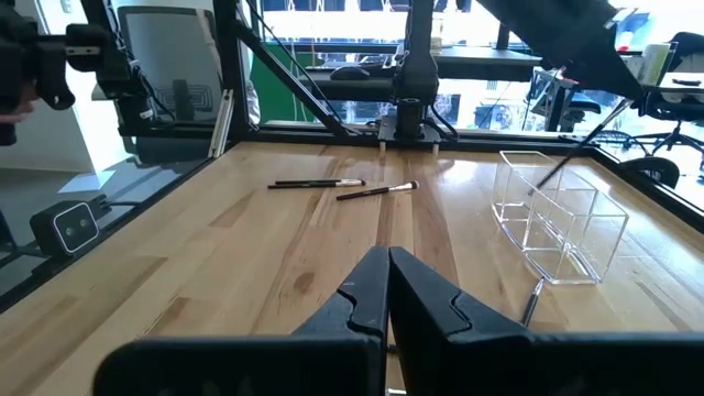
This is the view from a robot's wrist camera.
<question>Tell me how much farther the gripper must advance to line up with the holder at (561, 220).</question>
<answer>about 13.0 inches</answer>
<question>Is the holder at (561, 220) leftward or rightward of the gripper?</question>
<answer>right</answer>
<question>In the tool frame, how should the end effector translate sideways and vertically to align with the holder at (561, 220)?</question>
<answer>9.9 inches to the right, then 5.3 inches down</answer>
